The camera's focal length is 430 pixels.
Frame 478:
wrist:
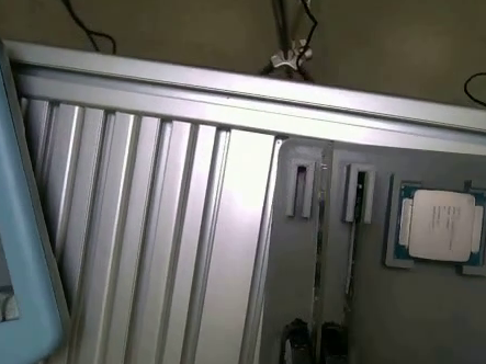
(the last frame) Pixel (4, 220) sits 26.4 centimetres from the camera.
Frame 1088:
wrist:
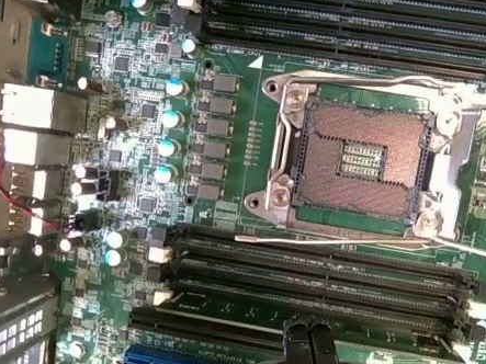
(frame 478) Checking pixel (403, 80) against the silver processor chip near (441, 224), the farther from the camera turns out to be pixel (403, 80).
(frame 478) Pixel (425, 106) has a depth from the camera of 27.5 centimetres.
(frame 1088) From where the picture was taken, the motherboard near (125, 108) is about 22.2 centimetres away.
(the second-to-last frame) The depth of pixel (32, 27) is 127.8 centimetres.
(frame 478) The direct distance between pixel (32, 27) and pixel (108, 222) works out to 119.0 centimetres.
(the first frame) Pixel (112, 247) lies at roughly 29.5 centimetres from the camera.
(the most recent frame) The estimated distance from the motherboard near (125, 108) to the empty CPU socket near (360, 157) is 11.8 centimetres.
